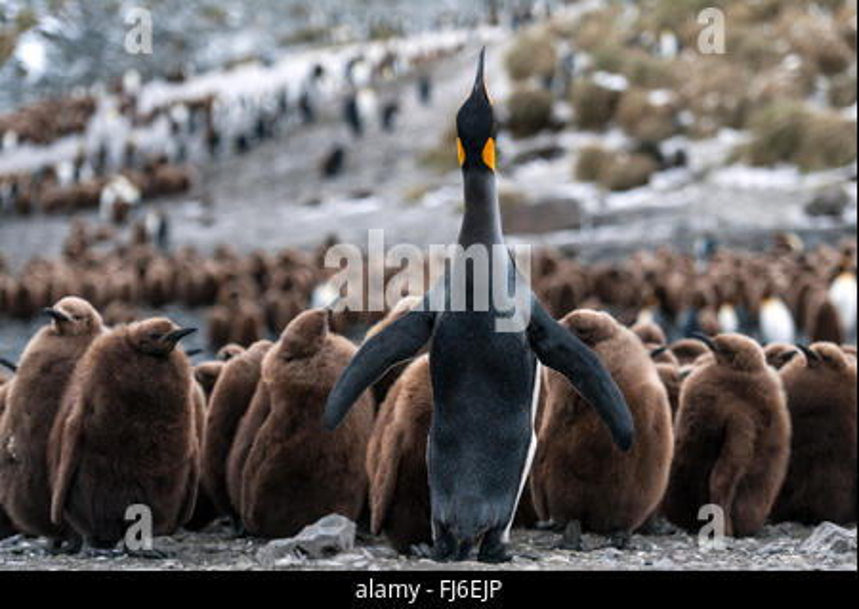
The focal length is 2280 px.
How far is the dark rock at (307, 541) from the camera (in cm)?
632.4
